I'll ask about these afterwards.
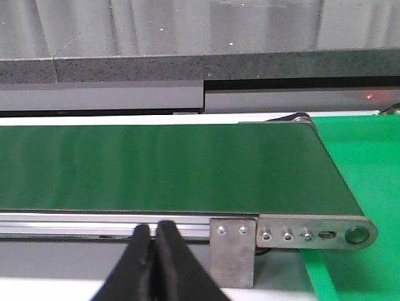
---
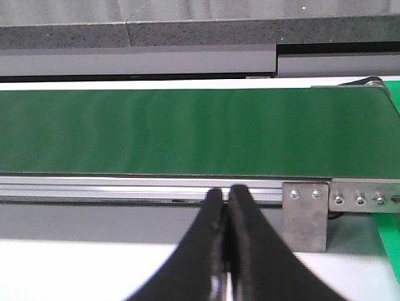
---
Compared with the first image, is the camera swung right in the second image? No
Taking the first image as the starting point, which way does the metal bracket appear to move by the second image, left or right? Right
